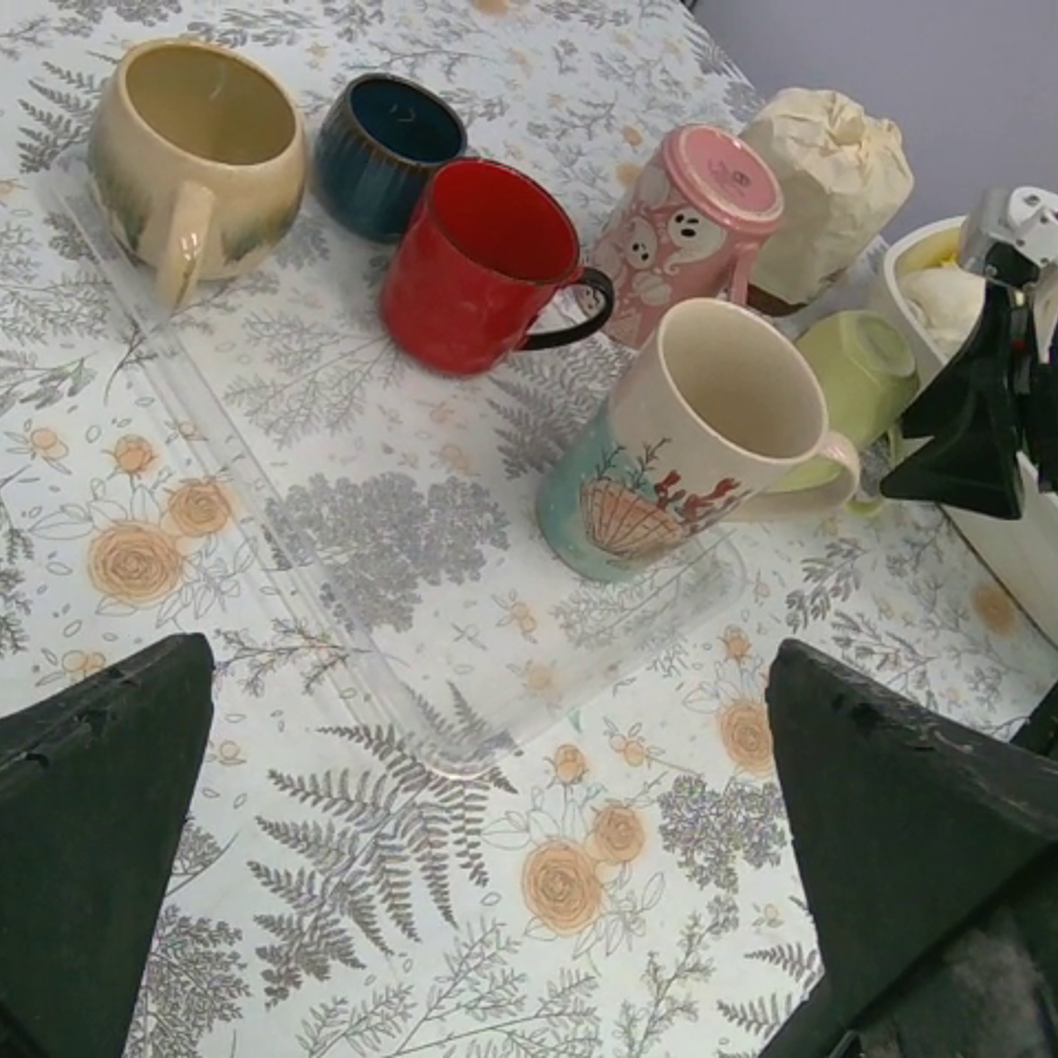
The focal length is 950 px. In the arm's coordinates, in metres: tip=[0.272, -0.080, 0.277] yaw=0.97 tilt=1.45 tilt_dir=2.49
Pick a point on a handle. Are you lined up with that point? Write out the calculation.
Handle: pixel (190, 219)
Going straight down, the gripper lands at: (207, 936)
Gap right in the image ≈ -0.065 m
Gap up in the image ≈ 0.280 m
Image right, in the arm's axes = (cos(yaw), sin(yaw)) = (cos(0.97), sin(0.97)) = (0.565, 0.825)
Image up, in the arm's axes = (-sin(yaw), cos(yaw)) = (-0.825, 0.565)
Move = gap right × image right + gap up × image up = -0.065 × (0.565, 0.825) + 0.280 × (-0.825, 0.565) = (-0.268, 0.105) m
Goal = tip + move = (0.272, -0.080) + (-0.268, 0.105) = (0.004, 0.025) m
Distance to move = √((-0.268)² + 0.105²) = 0.288 m
Lined up (within 0.02 m)? 0.288 ≥ 0.02, so no
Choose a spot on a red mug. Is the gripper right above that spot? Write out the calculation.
Red mug: pixel (455, 276)
Going straight down, the gripper lands at: (207, 936)
Gap right in the image ≈ 0.062 m
Gap up in the image ≈ 0.303 m
Image right, in the arm's axes = (cos(yaw), sin(yaw)) = (cos(0.97), sin(0.97)) = (0.565, 0.825)
Image up, in the arm's axes = (-sin(yaw), cos(yaw)) = (-0.825, 0.565)
Move = gap right × image right + gap up × image up = 0.062 × (0.565, 0.825) + 0.303 × (-0.825, 0.565) = (-0.215, 0.222) m
Goal = tip + move = (0.272, -0.080) + (-0.215, 0.222) = (0.057, 0.142) m
Distance to move = √((-0.215)² + 0.222²) = 0.309 m
Lined up (within 0.02 m)? 0.309 ≥ 0.02, so no
